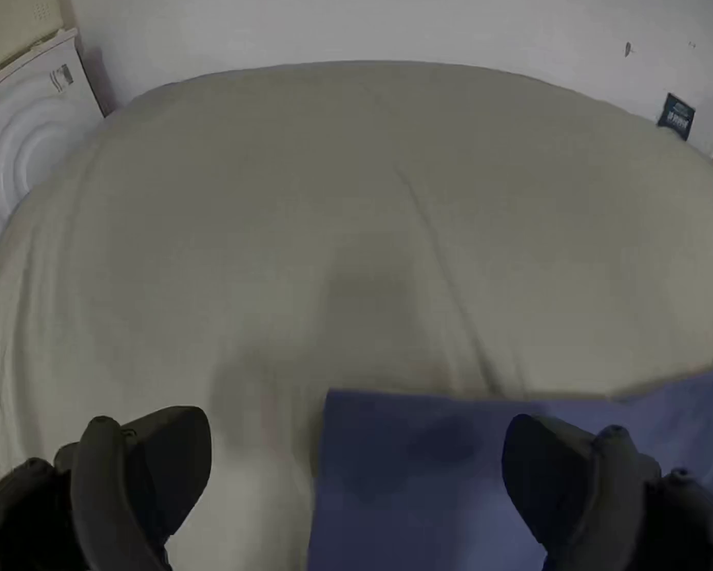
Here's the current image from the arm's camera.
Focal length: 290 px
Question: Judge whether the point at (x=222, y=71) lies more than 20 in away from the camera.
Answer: yes

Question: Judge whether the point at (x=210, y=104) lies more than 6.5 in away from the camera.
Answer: yes

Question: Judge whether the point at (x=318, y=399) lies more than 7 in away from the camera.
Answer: no

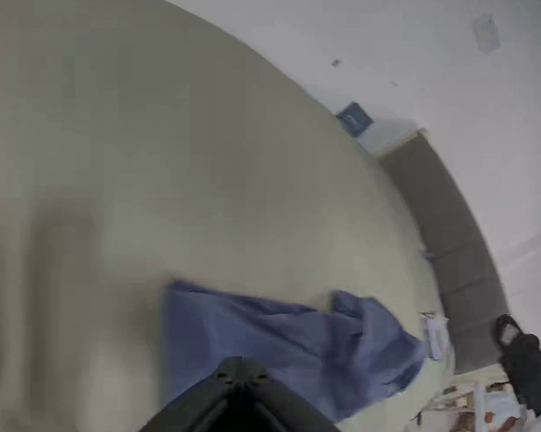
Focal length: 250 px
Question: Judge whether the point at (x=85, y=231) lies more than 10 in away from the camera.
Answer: no

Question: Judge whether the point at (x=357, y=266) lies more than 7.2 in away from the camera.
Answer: yes

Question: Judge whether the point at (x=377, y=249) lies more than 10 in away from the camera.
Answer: yes

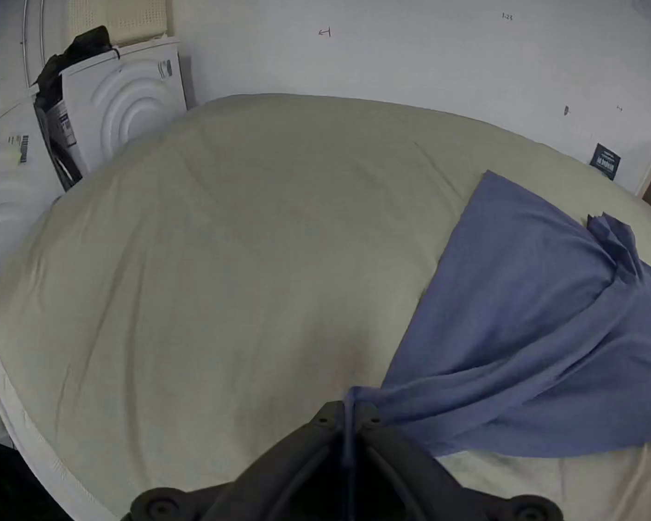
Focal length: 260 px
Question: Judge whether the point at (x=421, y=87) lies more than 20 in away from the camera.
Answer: yes

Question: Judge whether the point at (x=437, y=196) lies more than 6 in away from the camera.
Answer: yes

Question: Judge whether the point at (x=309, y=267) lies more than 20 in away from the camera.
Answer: no

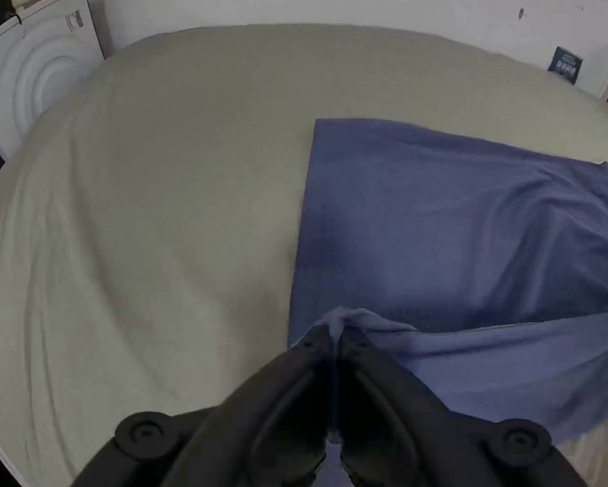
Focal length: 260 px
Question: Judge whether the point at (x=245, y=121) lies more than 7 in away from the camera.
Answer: yes

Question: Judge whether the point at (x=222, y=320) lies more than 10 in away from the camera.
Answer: no

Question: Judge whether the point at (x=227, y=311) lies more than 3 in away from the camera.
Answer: yes

